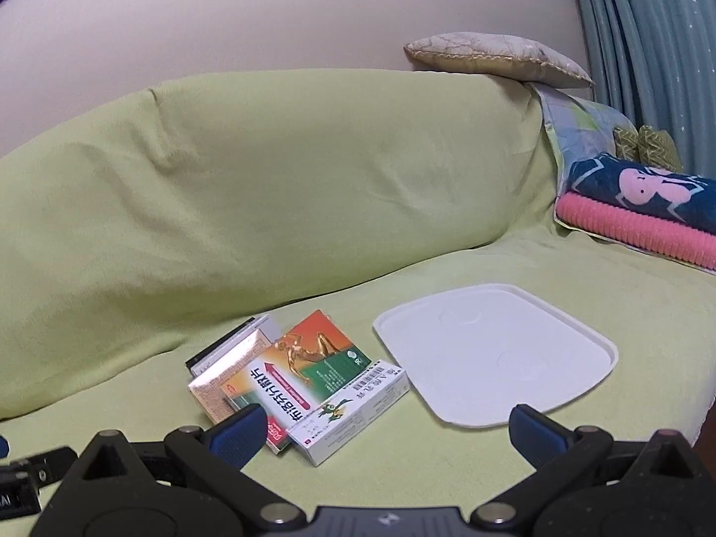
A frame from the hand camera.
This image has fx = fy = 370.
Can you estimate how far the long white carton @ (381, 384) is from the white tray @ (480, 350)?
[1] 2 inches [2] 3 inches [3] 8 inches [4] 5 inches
4
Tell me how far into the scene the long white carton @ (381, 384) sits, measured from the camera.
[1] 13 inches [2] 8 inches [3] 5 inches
1
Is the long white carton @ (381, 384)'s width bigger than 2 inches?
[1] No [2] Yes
1
